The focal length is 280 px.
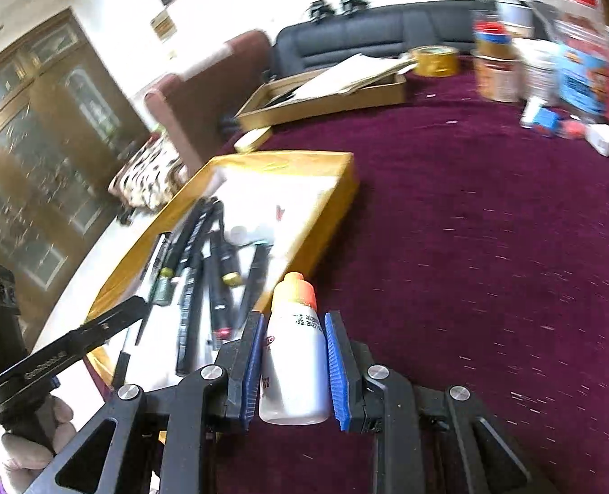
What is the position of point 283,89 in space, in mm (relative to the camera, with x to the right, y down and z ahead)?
(-44, -363, 564)

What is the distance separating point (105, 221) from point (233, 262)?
3042 mm

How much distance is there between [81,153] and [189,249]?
117.34 inches

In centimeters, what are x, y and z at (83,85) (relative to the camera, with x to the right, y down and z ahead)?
(-232.2, -175.7, 184.9)

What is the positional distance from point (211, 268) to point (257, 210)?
0.09 metres

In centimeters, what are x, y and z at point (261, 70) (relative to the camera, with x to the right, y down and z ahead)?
(-25.7, -112.9, 149.2)

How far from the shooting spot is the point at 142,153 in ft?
7.01

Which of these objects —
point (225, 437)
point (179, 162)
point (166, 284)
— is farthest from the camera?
point (179, 162)

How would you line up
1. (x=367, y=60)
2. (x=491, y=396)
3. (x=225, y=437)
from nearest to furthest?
(x=491, y=396) → (x=225, y=437) → (x=367, y=60)

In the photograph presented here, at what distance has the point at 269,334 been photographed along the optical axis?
0.11 meters

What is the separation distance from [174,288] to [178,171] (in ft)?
4.79

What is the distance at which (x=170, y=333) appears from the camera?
0.791ft

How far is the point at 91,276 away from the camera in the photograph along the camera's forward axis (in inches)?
76.84

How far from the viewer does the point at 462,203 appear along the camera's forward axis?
0.23m

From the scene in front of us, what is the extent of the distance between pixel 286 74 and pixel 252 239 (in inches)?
60.68

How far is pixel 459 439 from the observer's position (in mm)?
50

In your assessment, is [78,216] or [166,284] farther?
[78,216]

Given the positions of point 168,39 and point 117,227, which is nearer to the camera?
point 168,39

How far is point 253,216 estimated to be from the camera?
0.31 m

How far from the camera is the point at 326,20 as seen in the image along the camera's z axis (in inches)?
46.27

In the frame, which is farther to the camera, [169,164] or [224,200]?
[169,164]

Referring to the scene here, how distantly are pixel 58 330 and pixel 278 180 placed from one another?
2.65 meters

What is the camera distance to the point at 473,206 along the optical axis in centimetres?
22.9
